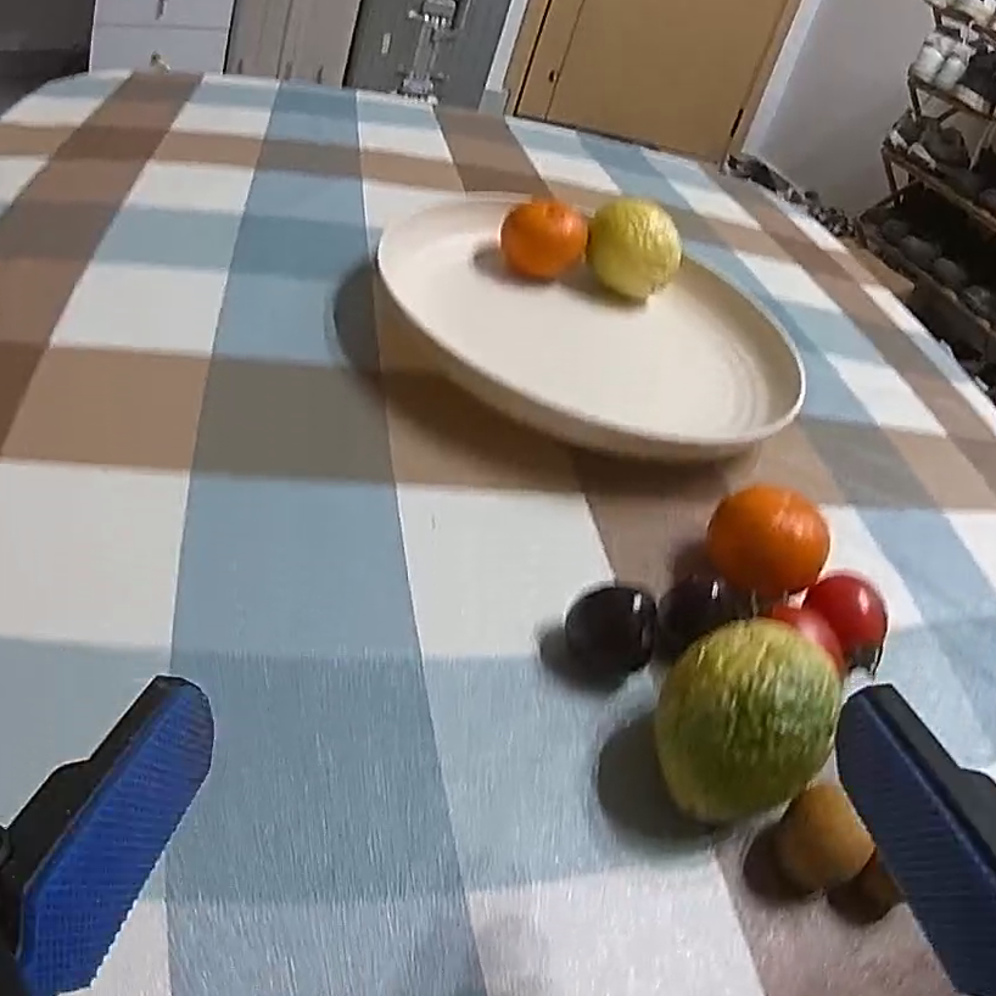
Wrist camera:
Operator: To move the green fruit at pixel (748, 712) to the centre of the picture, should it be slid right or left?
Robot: left
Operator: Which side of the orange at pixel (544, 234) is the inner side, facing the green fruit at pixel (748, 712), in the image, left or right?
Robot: right
